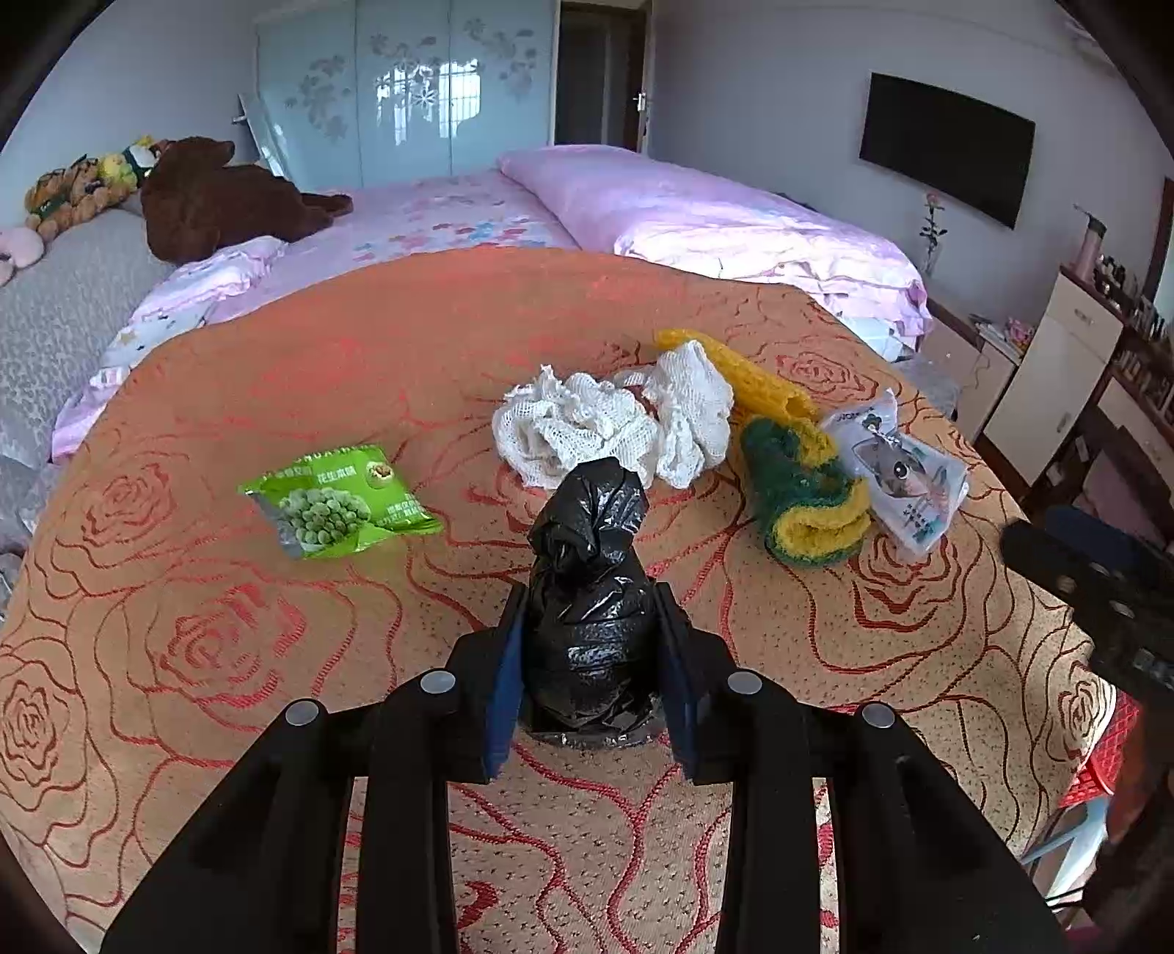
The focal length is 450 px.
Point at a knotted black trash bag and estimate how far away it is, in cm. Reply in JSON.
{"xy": [588, 647], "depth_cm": 9.4}
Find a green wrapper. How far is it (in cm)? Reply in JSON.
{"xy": [340, 501], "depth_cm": 13.4}
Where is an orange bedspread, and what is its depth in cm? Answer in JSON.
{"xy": [242, 627], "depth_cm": 11.3}
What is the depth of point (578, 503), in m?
0.104
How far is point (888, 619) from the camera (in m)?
0.135
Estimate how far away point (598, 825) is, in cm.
9.0
